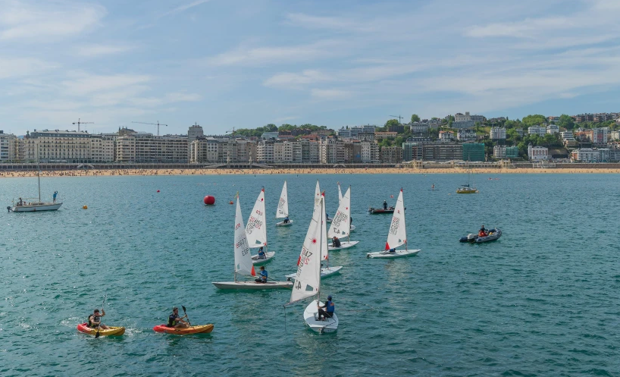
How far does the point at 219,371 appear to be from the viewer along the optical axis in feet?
77.8

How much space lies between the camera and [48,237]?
60.0m

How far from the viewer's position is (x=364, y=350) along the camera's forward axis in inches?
1011

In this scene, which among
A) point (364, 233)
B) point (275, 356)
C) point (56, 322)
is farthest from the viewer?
point (364, 233)

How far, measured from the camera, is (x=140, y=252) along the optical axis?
163ft

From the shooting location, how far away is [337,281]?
38.3 m

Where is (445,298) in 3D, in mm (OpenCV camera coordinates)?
(8465, 6882, 34004)

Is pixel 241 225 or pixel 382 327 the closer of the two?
pixel 382 327

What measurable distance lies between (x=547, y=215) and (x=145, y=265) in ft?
193

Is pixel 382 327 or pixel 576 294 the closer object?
pixel 382 327

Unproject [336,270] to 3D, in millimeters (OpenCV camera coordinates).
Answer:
(1973, 6009, 39847)

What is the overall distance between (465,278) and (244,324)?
17.5 m

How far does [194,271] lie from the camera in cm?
4132

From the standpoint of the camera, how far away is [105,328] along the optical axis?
27832 millimetres

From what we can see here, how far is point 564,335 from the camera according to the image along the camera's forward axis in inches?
1079

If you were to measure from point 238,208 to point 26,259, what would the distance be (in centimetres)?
2310

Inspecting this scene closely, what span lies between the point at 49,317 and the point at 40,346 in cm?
444

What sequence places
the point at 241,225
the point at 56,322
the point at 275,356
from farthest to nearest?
the point at 241,225 → the point at 56,322 → the point at 275,356

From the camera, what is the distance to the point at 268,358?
25020mm

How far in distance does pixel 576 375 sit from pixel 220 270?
84.4ft

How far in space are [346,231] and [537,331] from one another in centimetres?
2513

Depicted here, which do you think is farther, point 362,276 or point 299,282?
point 362,276

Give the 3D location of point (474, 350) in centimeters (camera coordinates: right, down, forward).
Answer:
(771, 763, 2554)
